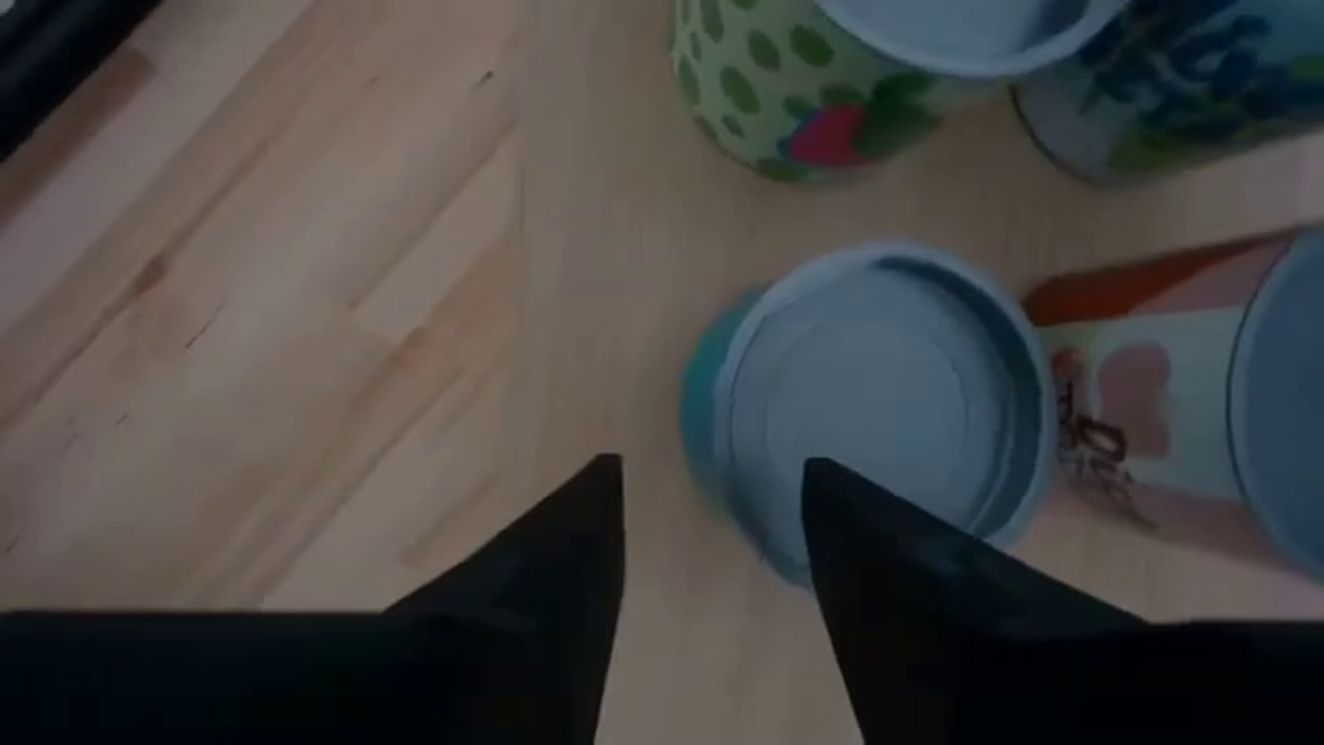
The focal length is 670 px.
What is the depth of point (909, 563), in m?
0.072
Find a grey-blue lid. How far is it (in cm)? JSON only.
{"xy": [1275, 385], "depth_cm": 10.2}
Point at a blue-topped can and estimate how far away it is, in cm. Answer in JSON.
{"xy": [1192, 83], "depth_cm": 12.0}
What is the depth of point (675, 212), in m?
0.144
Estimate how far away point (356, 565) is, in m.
0.271
